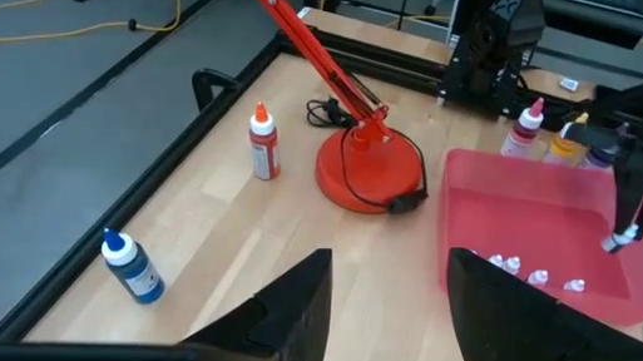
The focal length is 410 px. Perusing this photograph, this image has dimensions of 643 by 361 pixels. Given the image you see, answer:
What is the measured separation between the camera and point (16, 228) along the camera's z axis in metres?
1.408

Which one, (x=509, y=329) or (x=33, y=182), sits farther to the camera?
(x=33, y=182)

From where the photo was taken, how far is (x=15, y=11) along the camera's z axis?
2.304m

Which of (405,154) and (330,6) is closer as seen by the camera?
(405,154)

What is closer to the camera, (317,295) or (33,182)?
(317,295)

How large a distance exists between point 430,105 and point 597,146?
0.326 m

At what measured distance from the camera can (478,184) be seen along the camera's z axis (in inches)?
21.80

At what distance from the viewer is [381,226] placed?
0.521 meters

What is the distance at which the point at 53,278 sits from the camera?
443mm

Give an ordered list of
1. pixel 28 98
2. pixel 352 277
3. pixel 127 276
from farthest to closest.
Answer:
pixel 28 98 > pixel 352 277 > pixel 127 276

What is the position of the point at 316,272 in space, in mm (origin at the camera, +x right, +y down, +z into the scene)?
(-1, 21, 90)

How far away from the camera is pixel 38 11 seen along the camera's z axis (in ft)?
7.610

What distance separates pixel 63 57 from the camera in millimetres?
2066

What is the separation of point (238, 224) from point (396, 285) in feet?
0.686

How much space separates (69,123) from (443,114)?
1.661 metres

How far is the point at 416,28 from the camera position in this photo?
7.972 ft

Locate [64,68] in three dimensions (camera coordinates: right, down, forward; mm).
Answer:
(-1216, -530, 2006)

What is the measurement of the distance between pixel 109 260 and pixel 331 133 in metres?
0.359

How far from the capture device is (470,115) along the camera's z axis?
673mm

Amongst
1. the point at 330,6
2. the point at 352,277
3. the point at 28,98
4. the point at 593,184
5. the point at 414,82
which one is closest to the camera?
the point at 352,277

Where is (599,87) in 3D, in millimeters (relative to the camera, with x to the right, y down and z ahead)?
(520, -175, 730)

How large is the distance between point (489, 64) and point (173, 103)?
155.4cm

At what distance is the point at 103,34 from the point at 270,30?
0.866 meters
